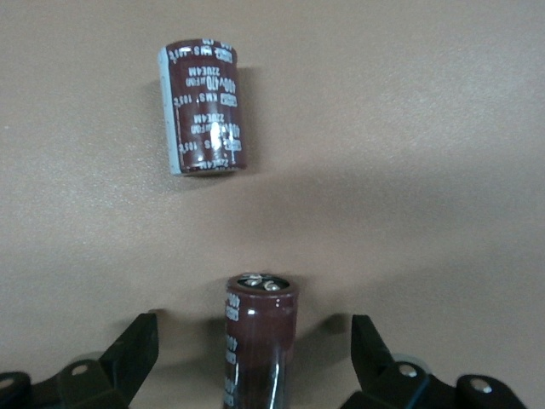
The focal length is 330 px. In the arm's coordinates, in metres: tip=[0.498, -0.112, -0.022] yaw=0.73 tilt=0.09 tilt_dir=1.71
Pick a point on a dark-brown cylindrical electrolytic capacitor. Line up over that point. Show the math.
Dark-brown cylindrical electrolytic capacitor: at (257, 359)
Going straight down, the gripper lands at: (254, 333)
Offset right in the picture: about 0.003 m
Offset up in the picture: about 0.006 m (as if seen from straight overhead; perspective puts the point's pixel below the landing spot)
Picture right, in the arm's axes = (cos(yaw), sin(yaw)) = (cos(0.73), sin(0.73)) = (0.745, 0.667)
Picture up, in the arm's axes = (-sin(yaw), cos(yaw)) = (-0.667, 0.745)
Move = offset right * picture right + offset up * picture up = 0.003 * (0.745, 0.667) + 0.006 * (-0.667, 0.745) = (-0.002, 0.006) m
Goal = tip + move = (0.498, -0.112) + (-0.002, 0.006) = (0.496, -0.106) m
Length of the move = sqrt((-0.002)^2 + 0.006^2) = 0.006 m
Already lined up (within 0.02 m)? 0.006 < 0.02, so yes
